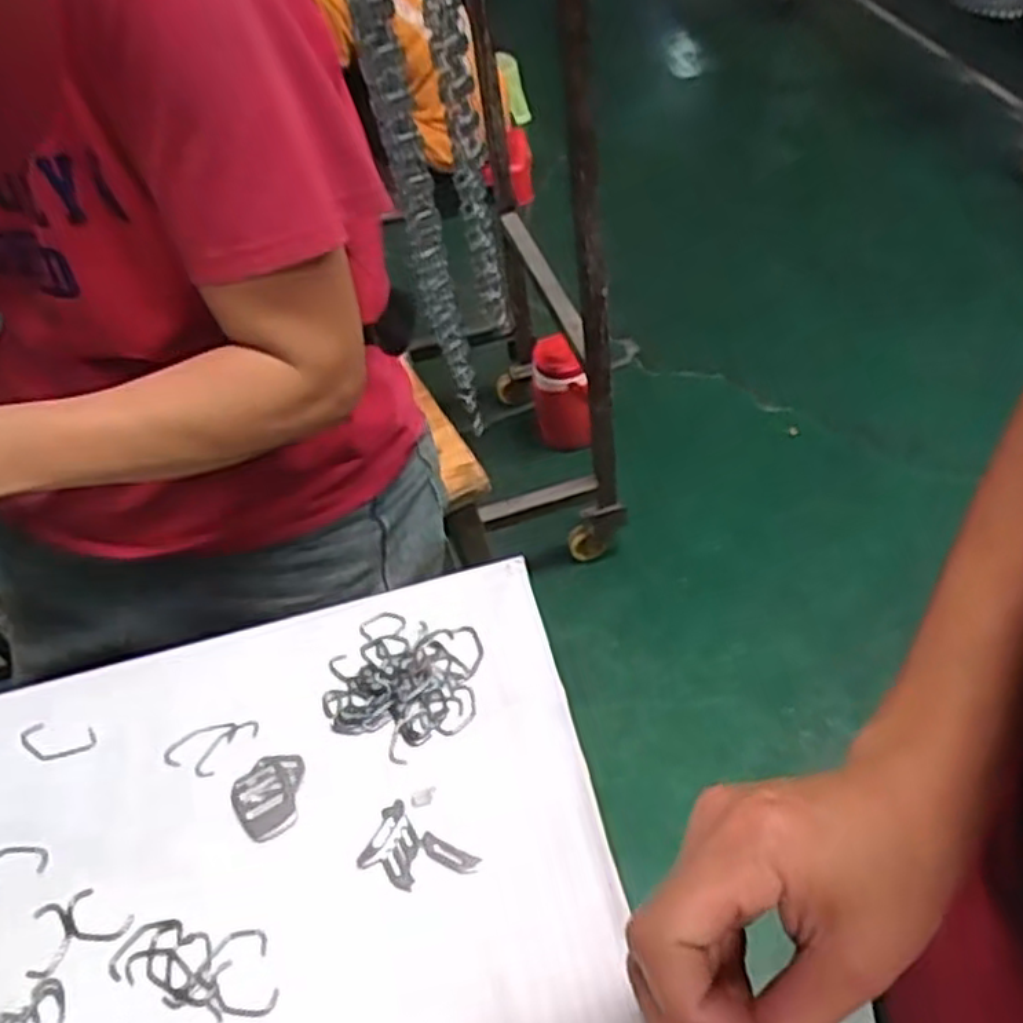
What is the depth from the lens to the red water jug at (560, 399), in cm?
167.3
